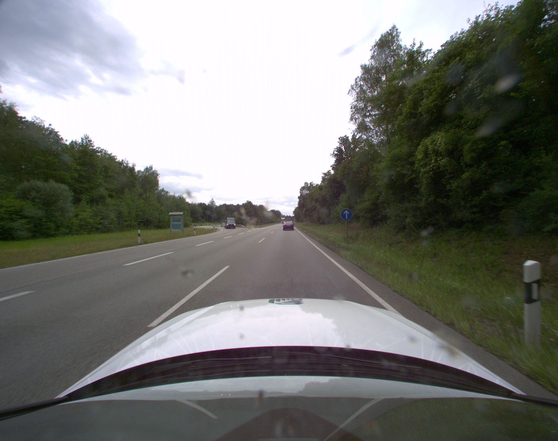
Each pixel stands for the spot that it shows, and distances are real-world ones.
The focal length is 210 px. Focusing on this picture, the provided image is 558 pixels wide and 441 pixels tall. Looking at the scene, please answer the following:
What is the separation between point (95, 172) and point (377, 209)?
47107 millimetres

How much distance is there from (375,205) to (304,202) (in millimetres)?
43541

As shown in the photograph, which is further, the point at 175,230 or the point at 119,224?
the point at 119,224

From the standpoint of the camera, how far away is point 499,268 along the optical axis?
5729mm

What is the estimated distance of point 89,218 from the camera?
99.3 ft

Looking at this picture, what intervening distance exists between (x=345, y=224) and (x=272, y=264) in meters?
19.8

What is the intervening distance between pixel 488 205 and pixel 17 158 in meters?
44.4

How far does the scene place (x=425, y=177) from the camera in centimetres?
933

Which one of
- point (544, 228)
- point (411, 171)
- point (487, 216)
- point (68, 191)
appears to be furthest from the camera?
point (68, 191)

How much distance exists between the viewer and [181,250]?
11048mm

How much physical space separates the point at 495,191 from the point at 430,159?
2.80 meters

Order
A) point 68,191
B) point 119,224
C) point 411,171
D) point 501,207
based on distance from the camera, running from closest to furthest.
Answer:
point 501,207 → point 411,171 → point 68,191 → point 119,224

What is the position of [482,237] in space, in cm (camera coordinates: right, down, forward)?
(701, 62, 735)

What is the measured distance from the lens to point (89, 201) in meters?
34.1

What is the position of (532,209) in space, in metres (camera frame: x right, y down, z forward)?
(7.16, -0.26, 5.99)

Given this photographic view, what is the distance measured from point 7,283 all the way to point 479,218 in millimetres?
14998

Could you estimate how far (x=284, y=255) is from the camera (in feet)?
29.2

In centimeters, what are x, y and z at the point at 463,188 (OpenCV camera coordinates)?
(644, -109, 743)

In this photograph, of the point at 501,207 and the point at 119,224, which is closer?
the point at 501,207

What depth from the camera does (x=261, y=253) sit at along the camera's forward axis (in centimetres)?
953

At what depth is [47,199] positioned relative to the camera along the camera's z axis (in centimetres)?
2309

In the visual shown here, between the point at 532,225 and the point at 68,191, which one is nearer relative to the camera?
the point at 532,225

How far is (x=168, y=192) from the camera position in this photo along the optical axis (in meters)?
77.1
